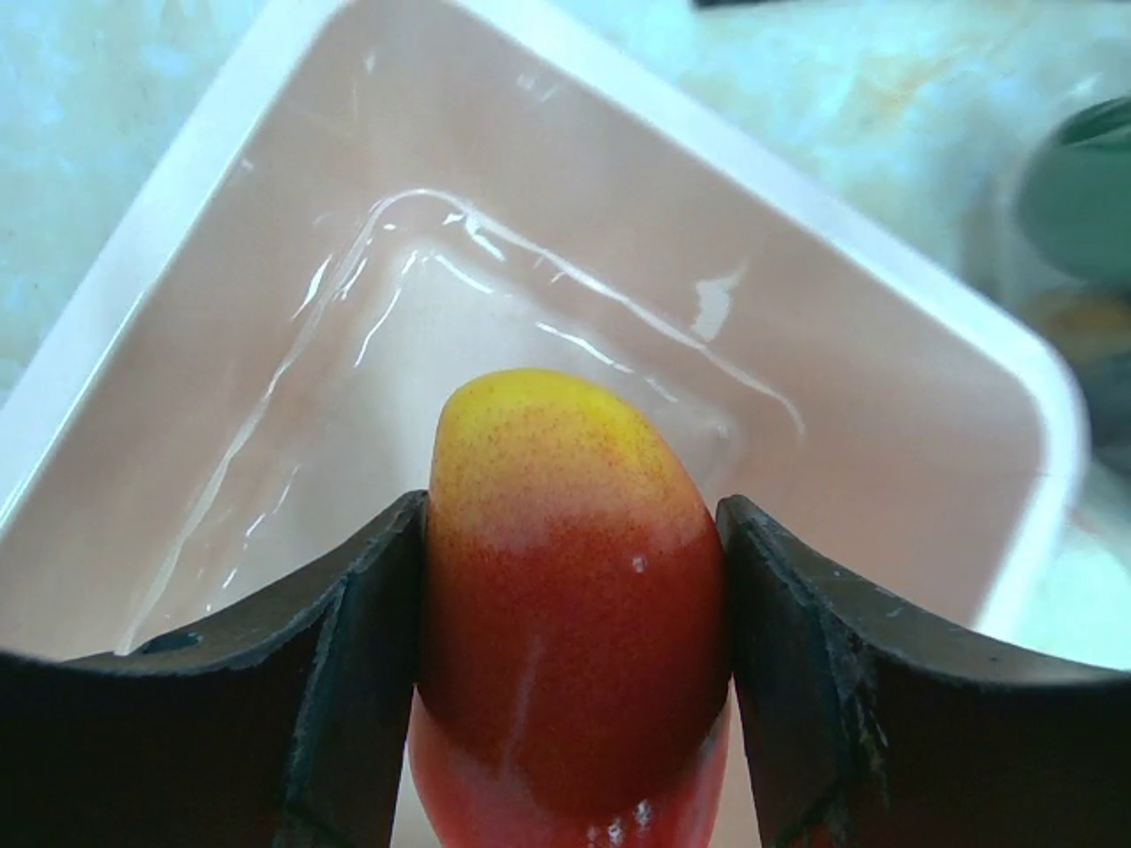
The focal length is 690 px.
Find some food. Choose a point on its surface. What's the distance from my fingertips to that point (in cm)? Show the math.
Where the fingertips would meet: at (579, 514), depth ≈ 14.9 cm
Food: at (571, 716), depth ≈ 10.4 cm
Forward = object depth - fingertip depth = 10.4 - 14.9 = -4.5 cm
Right of the fingertips ≈ -0.1 cm
Down from the fingertips ≈ 2.5 cm
Total distance = √(forward² + right² + down²) = √((-4.5)² + (-0.1)² + 2.5²) = 5.1 cm
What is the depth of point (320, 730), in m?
0.083
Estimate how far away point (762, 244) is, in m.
0.167
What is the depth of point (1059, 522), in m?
0.170
